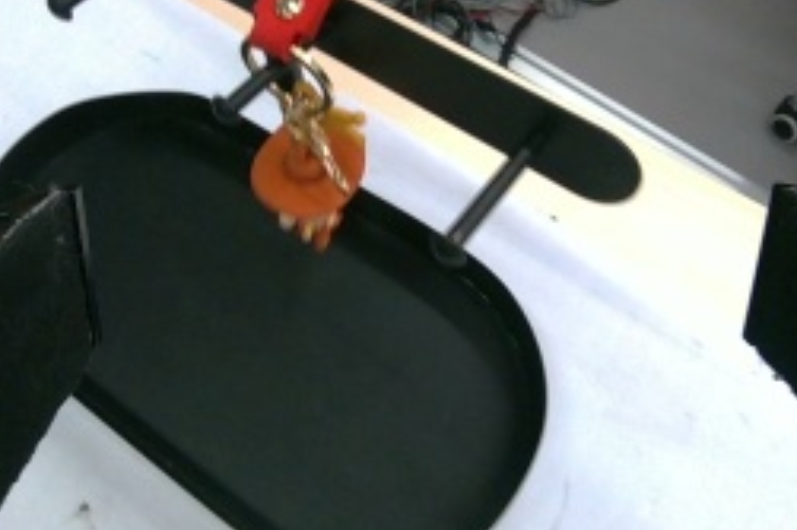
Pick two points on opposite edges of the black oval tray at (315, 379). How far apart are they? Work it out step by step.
True span ≈ 29.3 cm
Edge pixels: (4, 160), (509, 497)
Apparent span = √((509 - 4)² + (497 - 160)²) = 607 px
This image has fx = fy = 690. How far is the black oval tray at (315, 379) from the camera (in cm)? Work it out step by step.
Depth = focal length × true span / apparent span = 690 × 29.3 / 607 = 33.3 cm
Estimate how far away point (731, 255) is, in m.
0.362
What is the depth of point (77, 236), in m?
0.089
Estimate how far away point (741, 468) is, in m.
0.294
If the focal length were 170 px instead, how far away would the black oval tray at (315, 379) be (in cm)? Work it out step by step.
Depth = focal length × true span / apparent span = 170 × 29.3 / 607 = 8.2 cm
